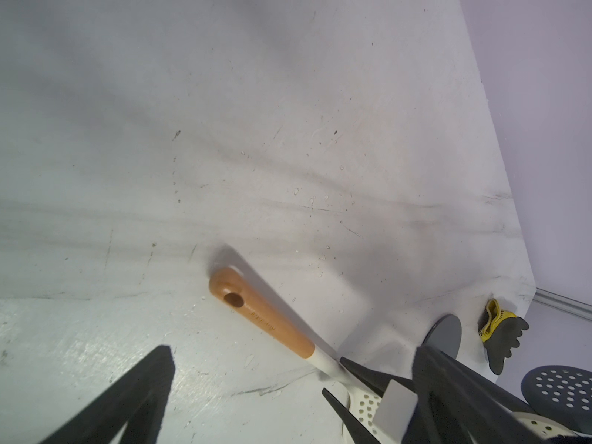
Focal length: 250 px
What's the distance to the wooden handle near (262, 319) from the camera position? Reply in plain English. The wooden handle near (262, 319) sits 21 cm from the camera.
am i right that the spot at (298, 298) is further from camera than the spot at (56, 56) yep
Okay, the spot at (409, 50) versus the spot at (572, 111): which one's closer to the camera? Reply in plain English. Of the spot at (409, 50) and the spot at (572, 111), the one in front from the camera's view is the spot at (409, 50).
Can you tell how much farther the camera is from the spot at (443, 251) than from the spot at (334, 315)? Reply in plain English. How much farther the spot at (443, 251) is than the spot at (334, 315) from the camera: 10 cm.
How far apart, point to point, are the wooden handle near (262, 319) and the spot at (443, 251)? Reply in plain English. The wooden handle near (262, 319) and the spot at (443, 251) are 30 cm apart.
